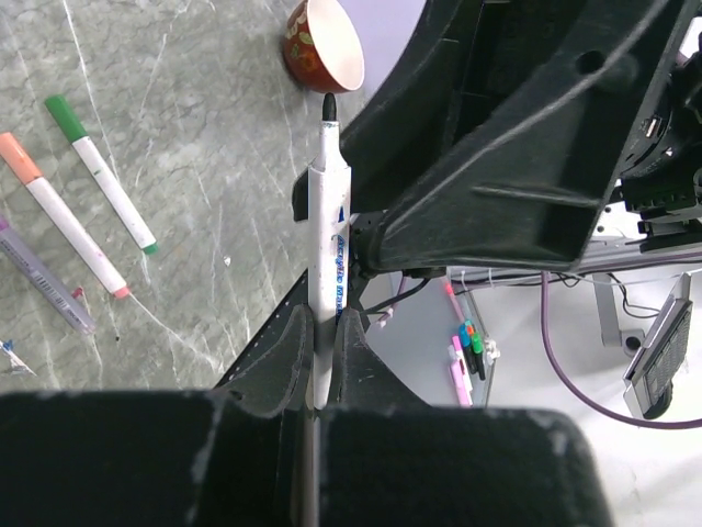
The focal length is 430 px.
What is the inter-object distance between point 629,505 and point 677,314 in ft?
3.225

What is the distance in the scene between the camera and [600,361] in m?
1.018

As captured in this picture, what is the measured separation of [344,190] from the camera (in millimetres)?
124

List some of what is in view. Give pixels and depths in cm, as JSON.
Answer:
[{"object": "white pen", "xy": [327, 220], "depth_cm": 12.4}, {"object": "green-capped pen", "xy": [104, 176], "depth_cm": 30.6}, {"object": "orange-capped pen", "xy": [60, 225], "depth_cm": 28.1}, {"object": "purple pen", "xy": [44, 288], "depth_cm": 27.0}]

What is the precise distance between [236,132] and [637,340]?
0.763 metres

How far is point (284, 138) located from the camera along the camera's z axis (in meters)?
0.496

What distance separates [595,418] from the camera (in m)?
1.122

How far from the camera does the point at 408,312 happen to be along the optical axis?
0.686m

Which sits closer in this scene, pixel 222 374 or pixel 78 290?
pixel 78 290

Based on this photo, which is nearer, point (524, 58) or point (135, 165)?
point (524, 58)

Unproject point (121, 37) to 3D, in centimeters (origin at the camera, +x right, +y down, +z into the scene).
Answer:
(-18.4, -18.4, 34.2)

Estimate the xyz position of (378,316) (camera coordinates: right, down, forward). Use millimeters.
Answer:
(41, 71, 604)

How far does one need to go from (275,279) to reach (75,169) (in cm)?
20.7

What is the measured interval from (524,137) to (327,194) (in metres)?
0.058

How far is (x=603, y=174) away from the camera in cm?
13.3

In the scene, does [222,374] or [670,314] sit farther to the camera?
[670,314]

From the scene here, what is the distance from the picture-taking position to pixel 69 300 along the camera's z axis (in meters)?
0.280

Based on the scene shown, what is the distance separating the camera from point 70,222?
0.282 m
